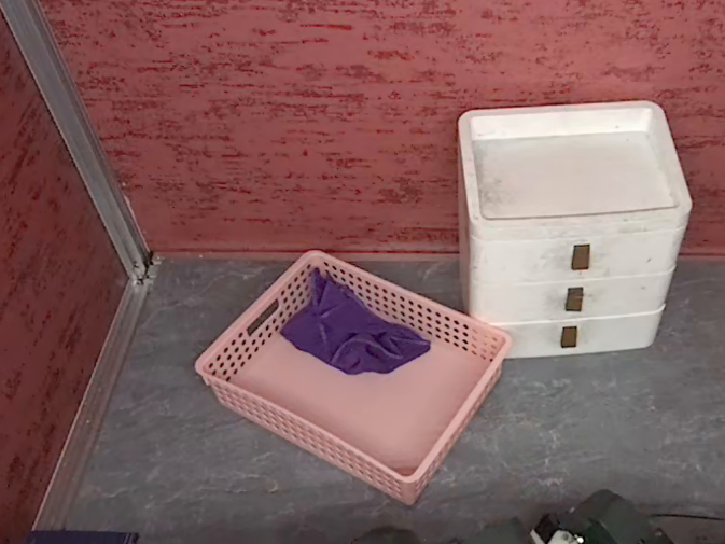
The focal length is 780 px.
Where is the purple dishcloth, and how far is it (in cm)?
(338, 329), 110.0 cm
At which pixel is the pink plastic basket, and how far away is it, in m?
(394, 429), 1.039 m
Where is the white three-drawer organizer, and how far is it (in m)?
(568, 265), 0.978 m
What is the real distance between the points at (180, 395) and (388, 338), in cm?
29.4
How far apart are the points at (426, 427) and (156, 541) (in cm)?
35.6
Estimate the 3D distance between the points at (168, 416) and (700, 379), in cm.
73.2
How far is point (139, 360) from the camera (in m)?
1.116
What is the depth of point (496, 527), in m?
0.610
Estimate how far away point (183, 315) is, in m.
1.168
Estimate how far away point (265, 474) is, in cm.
99.4
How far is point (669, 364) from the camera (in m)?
1.113
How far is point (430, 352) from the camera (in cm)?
111.1
